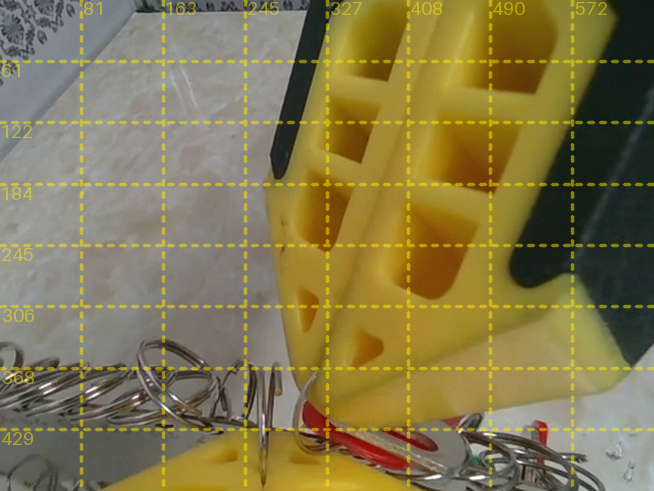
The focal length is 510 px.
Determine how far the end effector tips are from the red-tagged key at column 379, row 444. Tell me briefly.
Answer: That's about 0.9 inches.
